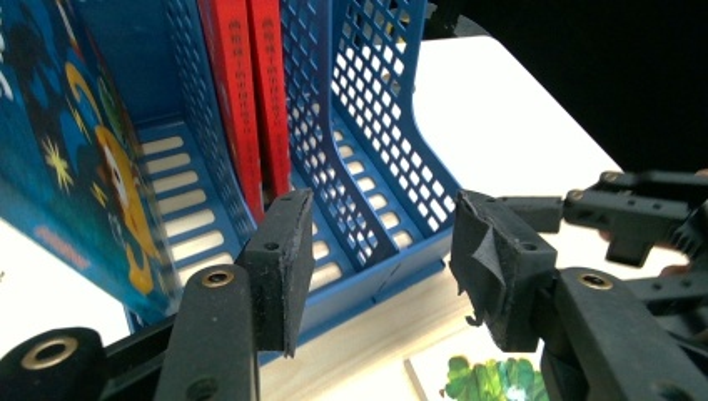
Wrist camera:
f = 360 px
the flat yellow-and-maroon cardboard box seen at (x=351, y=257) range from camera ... Flat yellow-and-maroon cardboard box not found.
